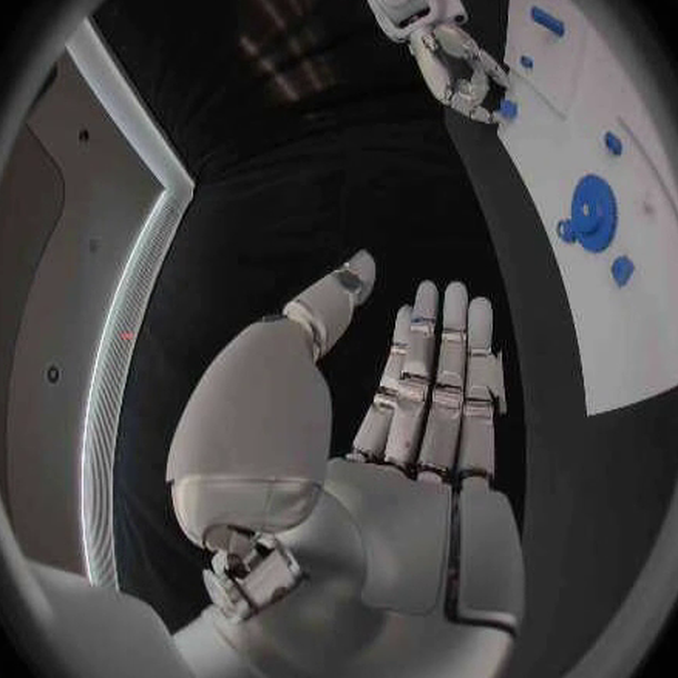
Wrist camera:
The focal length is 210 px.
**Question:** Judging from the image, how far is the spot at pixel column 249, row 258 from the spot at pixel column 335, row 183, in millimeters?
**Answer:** ~491 millimeters

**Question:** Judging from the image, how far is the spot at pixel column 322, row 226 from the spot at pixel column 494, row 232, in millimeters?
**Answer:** ~647 millimeters

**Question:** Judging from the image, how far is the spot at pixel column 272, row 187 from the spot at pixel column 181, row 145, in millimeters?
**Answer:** ~1062 millimeters

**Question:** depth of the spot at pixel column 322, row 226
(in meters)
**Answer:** It's 0.824 meters away.

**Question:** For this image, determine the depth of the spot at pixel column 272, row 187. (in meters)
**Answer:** Maybe 1.029 meters.

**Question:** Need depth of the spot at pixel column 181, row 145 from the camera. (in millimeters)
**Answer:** I'd estimate 1136 millimeters.

